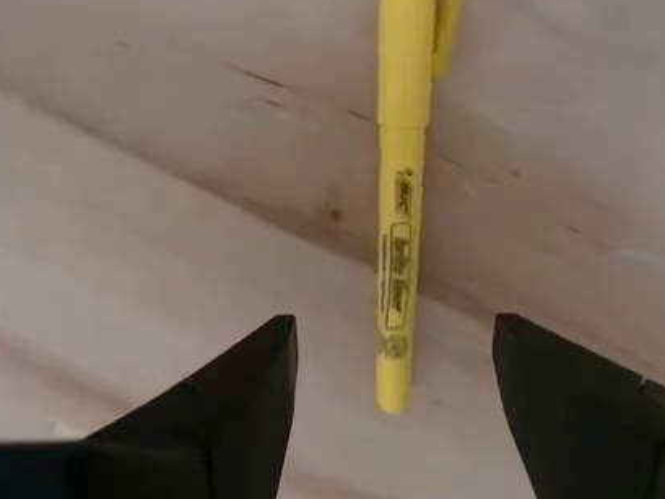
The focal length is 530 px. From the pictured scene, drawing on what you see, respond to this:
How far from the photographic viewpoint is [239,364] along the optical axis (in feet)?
0.27

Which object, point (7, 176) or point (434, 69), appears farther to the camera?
point (7, 176)

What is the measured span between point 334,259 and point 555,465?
7.3cm

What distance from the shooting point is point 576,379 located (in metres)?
0.07

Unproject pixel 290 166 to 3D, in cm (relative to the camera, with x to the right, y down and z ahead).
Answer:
(-1.0, -2.0, 13.1)

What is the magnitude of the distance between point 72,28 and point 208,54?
0.03 m

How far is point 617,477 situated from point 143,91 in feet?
0.41

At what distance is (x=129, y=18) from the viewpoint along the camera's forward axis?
0.408 ft

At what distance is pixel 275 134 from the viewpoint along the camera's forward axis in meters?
0.13

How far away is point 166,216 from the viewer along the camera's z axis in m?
0.14

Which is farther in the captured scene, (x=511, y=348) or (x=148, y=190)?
(x=148, y=190)

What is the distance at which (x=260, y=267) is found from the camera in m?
0.14

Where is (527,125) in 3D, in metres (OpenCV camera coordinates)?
(0.045, -0.028, 0.119)

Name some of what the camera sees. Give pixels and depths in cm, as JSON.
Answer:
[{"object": "yellow marker", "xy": [395, 197], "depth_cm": 12.1}]

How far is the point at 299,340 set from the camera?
147 millimetres

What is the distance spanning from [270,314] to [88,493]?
10.9cm

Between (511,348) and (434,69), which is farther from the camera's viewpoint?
(434,69)

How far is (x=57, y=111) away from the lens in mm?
135
